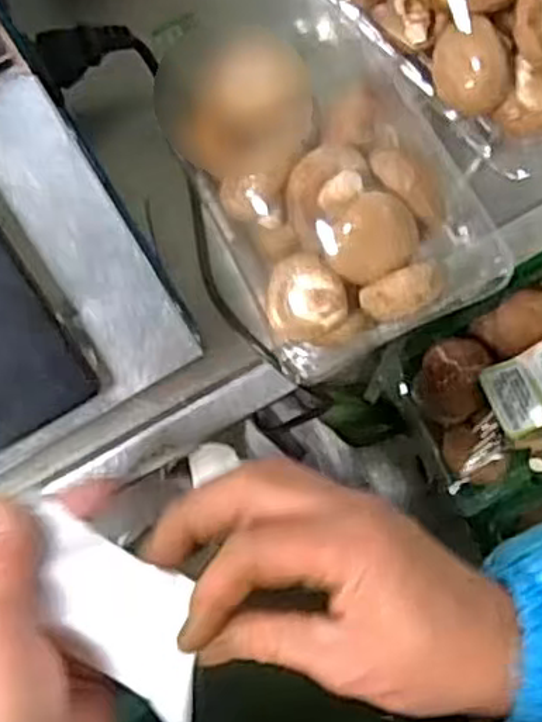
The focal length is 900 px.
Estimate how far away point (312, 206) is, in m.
0.43
